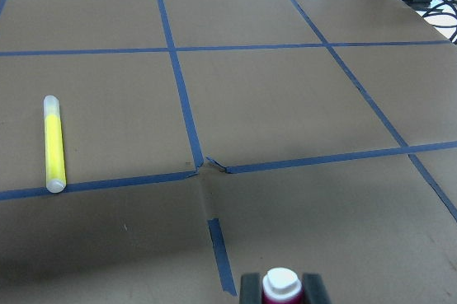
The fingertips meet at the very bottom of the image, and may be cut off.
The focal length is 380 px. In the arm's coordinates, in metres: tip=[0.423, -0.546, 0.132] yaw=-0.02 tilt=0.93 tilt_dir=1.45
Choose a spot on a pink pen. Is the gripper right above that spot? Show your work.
Pink pen: pixel (281, 285)
Going straight down, the gripper lands at: (282, 300)
Offset right in the picture ≈ -0.005 m
Offset up in the picture ≈ -0.007 m (measured in the arm's xy plane; from this camera angle, the point appears above the landing spot)
Picture right, in the arm's axes = (cos(yaw), sin(yaw)) = (cos(-0.02), sin(-0.02)) = (1.000, -0.020)
Picture up, in the arm's axes = (-sin(yaw), cos(yaw)) = (0.020, 1.000)
Move = offset right · picture right + offset up · picture up = -0.005 · (1.000, -0.020) + (-0.007) · (0.020, 1.000) = (-0.005, -0.007) m
New position = tip + move = (0.423, -0.546) + (-0.005, -0.007) = (0.418, -0.553) m
Length of the move = √((-0.005)² + (-0.007)²) = 0.009 m
Lined up (within 0.02 m)? 0.009 < 0.02, so yes
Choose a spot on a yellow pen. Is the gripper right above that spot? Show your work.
Yellow pen: pixel (54, 157)
Going straight down, the gripper lands at: (282, 300)
Offset right in the picture ≈ -0.186 m
Offset up in the picture ≈ 0.191 m
Picture right, in the arm's axes = (cos(yaw), sin(yaw)) = (cos(-0.02), sin(-0.02)) = (1.000, -0.020)
Picture up, in the arm's axes = (-sin(yaw), cos(yaw)) = (0.020, 1.000)
Move = offset right · picture right + offset up · picture up = -0.186 · (1.000, -0.020) + 0.191 · (0.020, 1.000) = (-0.182, 0.195) m
New position = tip + move = (0.423, -0.546) + (-0.182, 0.195) = (0.241, -0.351) m
Length of the move = √((-0.182)² + 0.195²) = 0.267 m
Lined up (within 0.02 m)? 0.267 ≥ 0.02, so no
